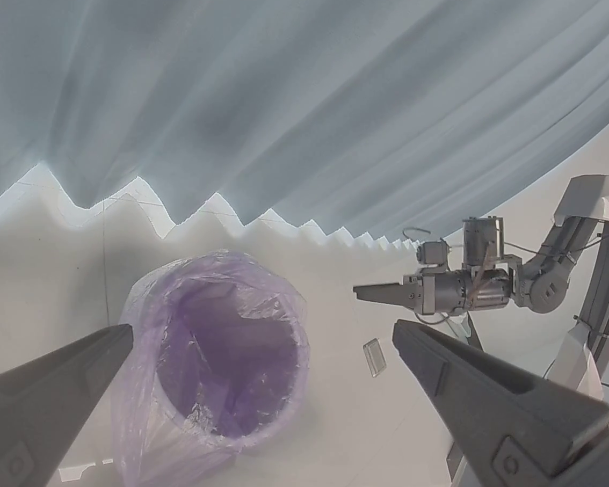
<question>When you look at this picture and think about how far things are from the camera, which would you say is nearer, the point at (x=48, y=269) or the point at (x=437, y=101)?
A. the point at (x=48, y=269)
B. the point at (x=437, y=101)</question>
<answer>A.</answer>
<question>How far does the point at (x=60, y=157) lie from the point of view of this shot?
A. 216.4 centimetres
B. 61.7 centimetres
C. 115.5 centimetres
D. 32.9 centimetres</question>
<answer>D.</answer>
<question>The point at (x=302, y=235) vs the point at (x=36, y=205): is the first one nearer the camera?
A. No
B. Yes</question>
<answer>A.</answer>
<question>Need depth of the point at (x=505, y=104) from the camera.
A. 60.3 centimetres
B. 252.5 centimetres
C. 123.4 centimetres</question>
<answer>A.</answer>
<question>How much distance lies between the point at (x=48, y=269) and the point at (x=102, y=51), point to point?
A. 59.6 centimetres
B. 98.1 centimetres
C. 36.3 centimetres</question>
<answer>C.</answer>
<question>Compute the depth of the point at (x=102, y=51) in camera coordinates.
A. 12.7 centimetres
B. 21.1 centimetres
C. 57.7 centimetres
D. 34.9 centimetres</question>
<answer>B.</answer>
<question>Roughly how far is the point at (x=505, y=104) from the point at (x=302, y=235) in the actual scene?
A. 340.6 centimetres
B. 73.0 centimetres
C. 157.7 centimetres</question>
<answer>B.</answer>
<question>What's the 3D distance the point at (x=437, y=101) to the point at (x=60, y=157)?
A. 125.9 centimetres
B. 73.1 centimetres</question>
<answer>B.</answer>
